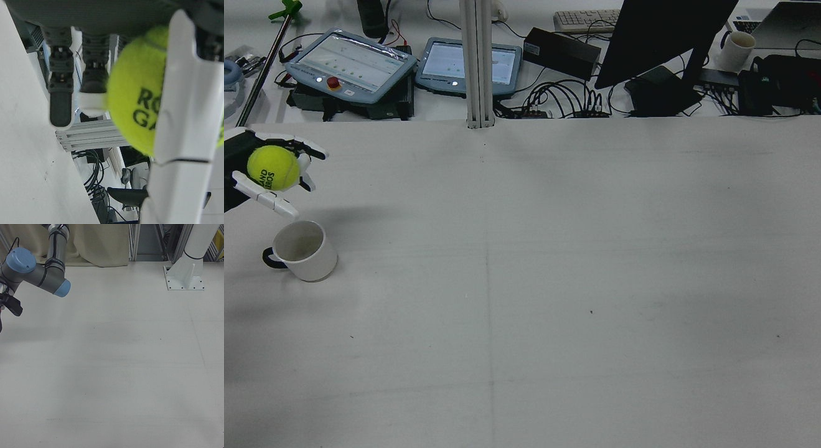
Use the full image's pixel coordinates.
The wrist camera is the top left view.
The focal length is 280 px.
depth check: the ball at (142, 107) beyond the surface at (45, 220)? No.
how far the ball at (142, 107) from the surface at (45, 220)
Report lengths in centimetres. 51.6 cm.
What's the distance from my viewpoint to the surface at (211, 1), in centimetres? 8.1 cm.
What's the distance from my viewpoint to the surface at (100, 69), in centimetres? 18.0 cm.
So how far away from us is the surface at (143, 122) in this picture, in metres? 0.140 m.
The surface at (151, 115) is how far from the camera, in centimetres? 12.7 cm.
